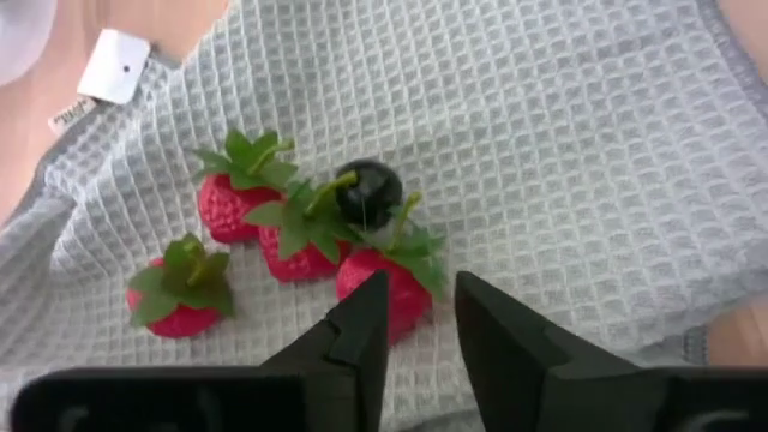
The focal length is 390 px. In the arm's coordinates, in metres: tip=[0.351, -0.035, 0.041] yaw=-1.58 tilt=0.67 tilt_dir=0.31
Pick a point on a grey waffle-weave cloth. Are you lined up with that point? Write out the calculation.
Grey waffle-weave cloth: at (577, 156)
Spot straight below the gripper: (432, 293)
Gap right in the picture ~ 0.051 m
Gap up in the picture ~ 0.045 m
Picture right, in the arm's axes = (cos(yaw), sin(yaw)) = (cos(-1.58), sin(-1.58)) = (-0.009, -1.000)
Picture up, in the arm's axes = (-sin(yaw), cos(yaw)) = (1.000, -0.009)
Move = gap right * picture right + gap up * picture up = 0.051 * (-0.009, -1.000) + 0.045 * (1.000, -0.009) = (0.045, -0.051) m
Goal = tip + move = (0.351, -0.035) + (0.045, -0.051) = (0.396, -0.086) m
Distance to move = sqrt(0.045**2 + (-0.051)**2) = 0.068 m
Lined up (within 0.02 m)? 0.068 >= 0.02, so no
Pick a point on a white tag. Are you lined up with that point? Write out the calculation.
White tag: at (117, 64)
Spot straight below the gripper: (432, 293)
Gap right in the picture ~ -0.158 m
Gap up in the picture ~ 0.118 m
Picture right, in the arm's axes = (cos(yaw), sin(yaw)) = (cos(-1.58), sin(-1.58)) = (-0.009, -1.000)
Picture up, in the arm's axes = (-sin(yaw), cos(yaw)) = (1.000, -0.009)
Move = gap right * picture right + gap up * picture up = -0.158 * (-0.009, -1.000) + 0.118 * (1.000, -0.009) = (0.119, 0.157) m
Goal = tip + move = (0.351, -0.035) + (0.119, 0.157) = (0.470, 0.122) m
Distance to move = sqrt(0.119**2 + 0.157**2) = 0.197 m
Lined up (within 0.02 m)? 0.197 >= 0.02, so no
